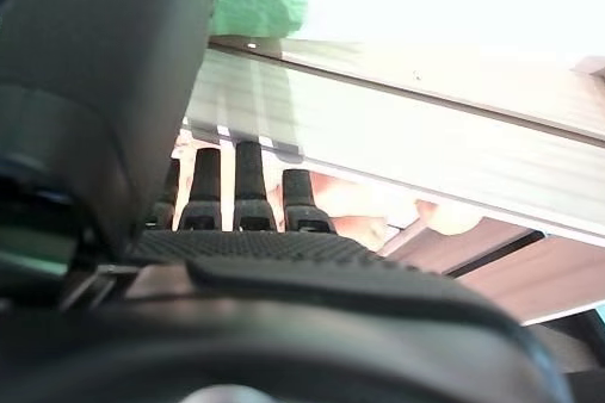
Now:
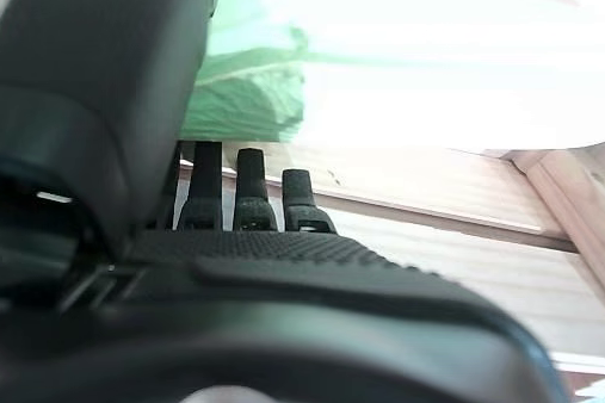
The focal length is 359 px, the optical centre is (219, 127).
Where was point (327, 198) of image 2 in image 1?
[407, 92]
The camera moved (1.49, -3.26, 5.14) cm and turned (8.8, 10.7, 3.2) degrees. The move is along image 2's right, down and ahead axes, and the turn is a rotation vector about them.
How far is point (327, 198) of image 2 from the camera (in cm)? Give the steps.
Match in image 1: (407, 92)
Lens distortion: small
Corrected for the turn = (407, 92) rotated by (-8.8, -10.7, -3.2) degrees = (327, 140)
Disparity in y = 140 - 198 = -58 px
Pixels from centre = 140 - 127 = 13 px
Depth = (focal length * move down - pixels from centre * move ahead) / disparity = (359 * (-3.26) - 13 * 5.14) / (-58) = (-1170.34 - 66.82) / (-58) = -1237.16 / (-58) = 21.3 cm
